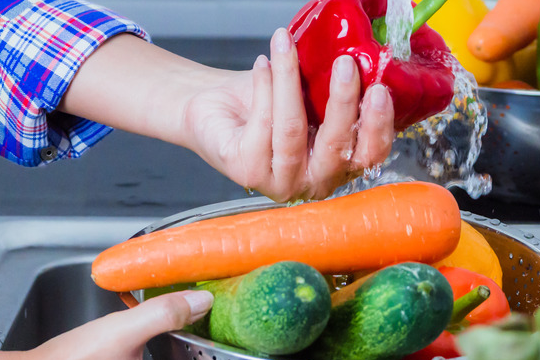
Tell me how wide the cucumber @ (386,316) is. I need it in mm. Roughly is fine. about 41 mm
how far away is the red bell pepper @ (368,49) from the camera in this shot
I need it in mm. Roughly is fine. about 671 mm
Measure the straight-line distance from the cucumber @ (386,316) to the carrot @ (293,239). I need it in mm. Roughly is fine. about 118 mm
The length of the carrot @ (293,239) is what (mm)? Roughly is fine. about 201 mm
